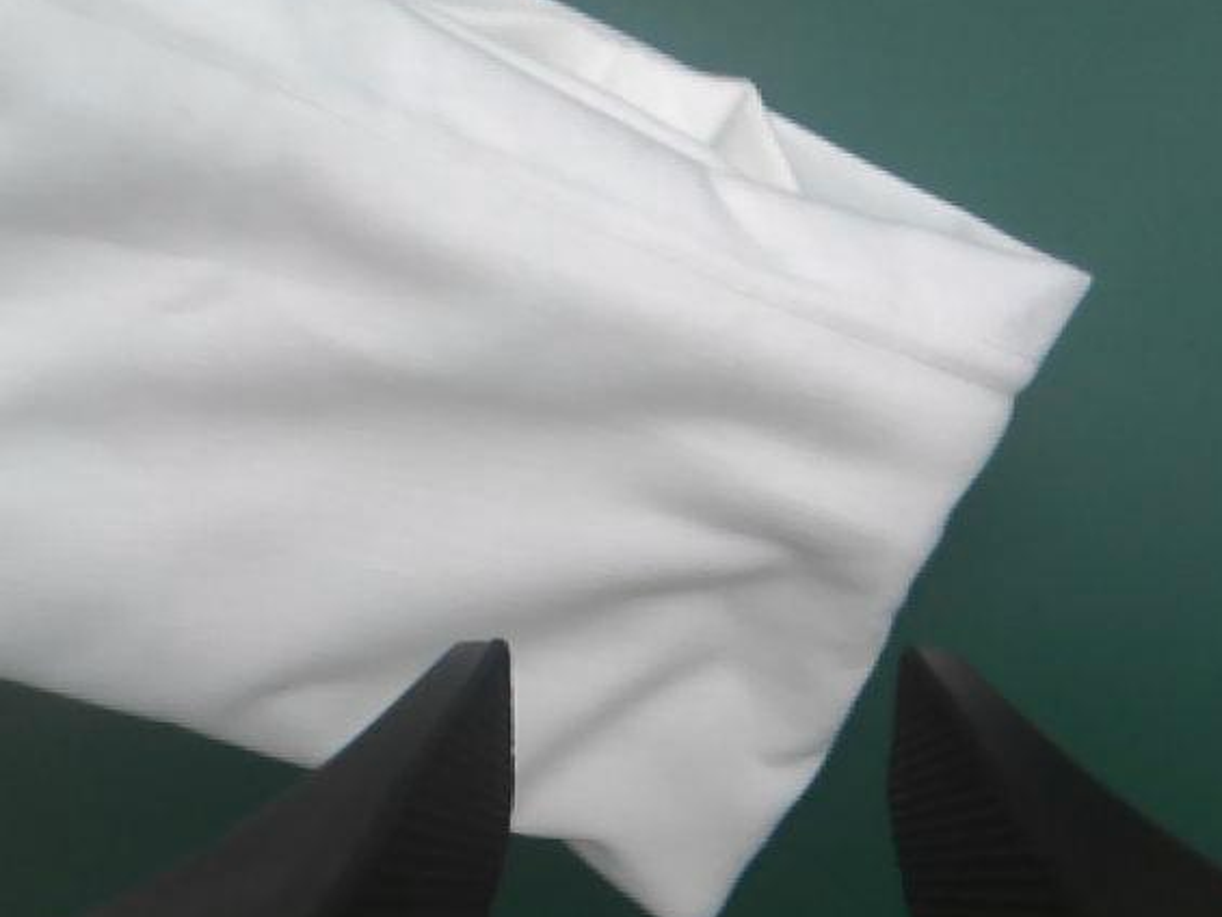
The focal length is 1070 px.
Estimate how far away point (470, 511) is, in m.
0.21
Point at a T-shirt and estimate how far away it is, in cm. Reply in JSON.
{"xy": [433, 338], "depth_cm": 21.0}
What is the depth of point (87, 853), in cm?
23.5
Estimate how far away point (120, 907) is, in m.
0.07
